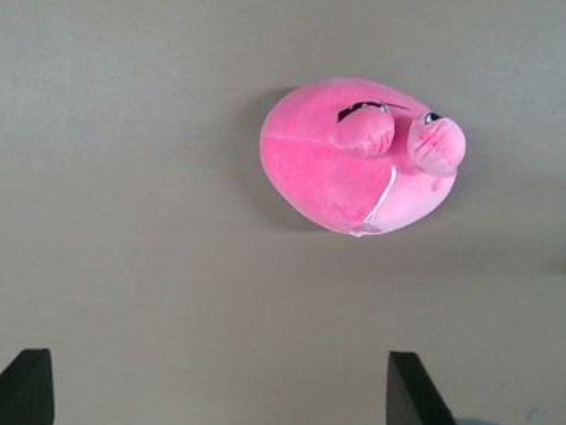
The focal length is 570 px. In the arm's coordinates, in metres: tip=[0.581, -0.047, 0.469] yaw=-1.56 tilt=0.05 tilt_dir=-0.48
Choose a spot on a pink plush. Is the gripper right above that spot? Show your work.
Pink plush: at (357, 153)
Where the gripper would land: (237, 207)
Error right in the picture ≈ 0.099 m
Error up in the picture ≈ 0.062 m
Picture right, in the arm's axes = (cos(yaw), sin(yaw)) = (cos(-1.56), sin(-1.56)) = (0.011, -1.000)
Picture up, in the arm's axes = (-sin(yaw), cos(yaw)) = (1.000, 0.011)
Move = error right × picture right + error up × picture up = 0.099 × (0.011, -1.000) + 0.062 × (1.000, 0.011) = (0.063, -0.098) m
Goal = tip + move = (0.581, -0.047) + (0.063, -0.098) = (0.644, -0.145) m
Distance to move = √(0.063² + (-0.098)²) = 0.117 m
Lined up (within 0.02 m)? 0.117 ≥ 0.02, so no
